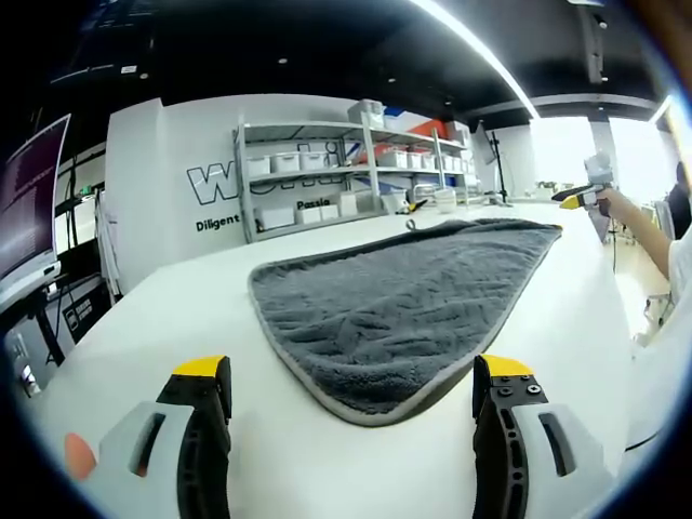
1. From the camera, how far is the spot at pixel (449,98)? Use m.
3.519 meters.
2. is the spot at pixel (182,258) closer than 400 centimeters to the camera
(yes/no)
Yes.
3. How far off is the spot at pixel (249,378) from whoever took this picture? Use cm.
14.1 centimeters.
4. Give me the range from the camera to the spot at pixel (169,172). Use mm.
1845 millimeters.
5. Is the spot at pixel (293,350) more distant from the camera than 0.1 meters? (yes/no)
Yes.
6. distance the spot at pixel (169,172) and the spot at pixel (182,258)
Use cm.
101.6 centimeters.
